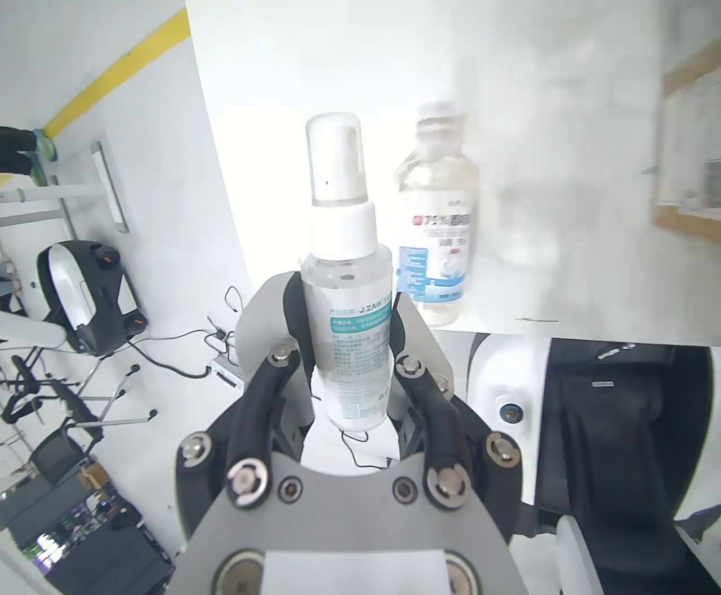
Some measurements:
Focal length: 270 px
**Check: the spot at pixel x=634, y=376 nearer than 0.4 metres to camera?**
nope

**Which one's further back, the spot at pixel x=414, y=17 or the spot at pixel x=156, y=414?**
spot at pixel x=156, y=414

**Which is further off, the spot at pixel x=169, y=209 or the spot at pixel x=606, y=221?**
spot at pixel x=169, y=209

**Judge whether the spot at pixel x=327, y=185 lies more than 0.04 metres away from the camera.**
yep

